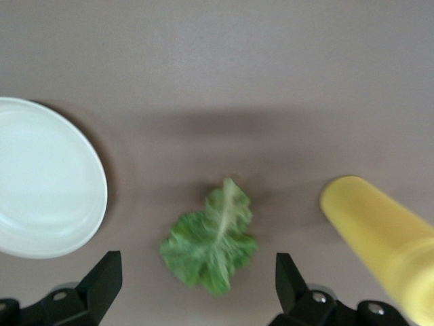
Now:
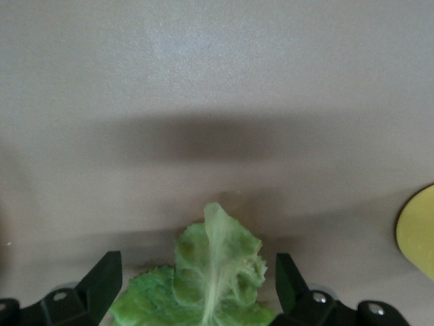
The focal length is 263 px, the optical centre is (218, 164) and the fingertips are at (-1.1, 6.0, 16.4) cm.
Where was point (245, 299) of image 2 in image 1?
[240, 229]
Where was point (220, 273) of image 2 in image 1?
[228, 214]
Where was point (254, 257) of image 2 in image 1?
[246, 207]
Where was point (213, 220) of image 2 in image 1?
[227, 186]
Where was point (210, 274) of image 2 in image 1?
[223, 214]
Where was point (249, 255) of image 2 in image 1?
[244, 205]
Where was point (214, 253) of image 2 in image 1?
[226, 203]
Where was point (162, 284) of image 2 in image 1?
[196, 220]
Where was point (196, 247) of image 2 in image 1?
[217, 200]
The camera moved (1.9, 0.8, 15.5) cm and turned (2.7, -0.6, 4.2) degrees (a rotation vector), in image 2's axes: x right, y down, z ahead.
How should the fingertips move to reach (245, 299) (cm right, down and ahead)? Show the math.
Same point in image 1: (240, 229)
Lens distortion: small
With the camera's turn undone = (240, 229) rotated by (-2.7, 0.6, -4.2) degrees = (248, 240)
Disparity in y = 240 - 299 = -59 px
Pixels from centre = 240 - 164 = 76 px
Depth = (focal length * move down - pixels from centre * move ahead) / disparity = (263 * 0.8 - 76 * 15.5) / (-59) = (210.4 - 1178) / (-59) = -967.6 / (-59) = 16.4 cm
Right of the camera = (x - centre x) * depth / focal length = (245 - 218) * 16.4 / 263 = 1.7 cm
Down from the camera = (y - centre y) * depth / focal length = (299 - 164) * 16.4 / 263 = 8.4 cm
From the fingertips = (right, down, depth) - fingertips = (1.7, 8.4, 16.4) - (-1.1, 6.0, 16.4) = (2.8, 2.4, 0.0) cm
Between the fingers? no
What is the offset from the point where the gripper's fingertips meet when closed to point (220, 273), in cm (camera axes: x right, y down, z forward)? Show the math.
Same point in image 1: (228, 214)
Lens distortion: small
With the camera's turn undone = (228, 214) rotated by (-2.7, 0.6, -4.2) degrees = (235, 226)
Disparity in y = 226 - 273 = -47 px
Pixels from centre = 226 - 164 = 62 px
Depth = (focal length * move down - pixels from centre * move ahead) / disparity = (263 * 0.8 - 62 * 15.5) / (-47) = (210.4 - 961) / (-47) = -750.6 / (-47) = 16.0 cm
Right of the camera = (x - centre x) * depth / focal length = (220 - 218) * 16.0 / 263 = 0.1 cm
Down from the camera = (y - centre y) * depth / focal length = (273 - 164) * 16.0 / 263 = 6.6 cm
From the fingertips = (right, down, depth) - fingertips = (0.1, 6.6, 16.0) - (-1.1, 6.0, 16.4) = (1.2, 0.6, -0.4) cm
Between the fingers? yes
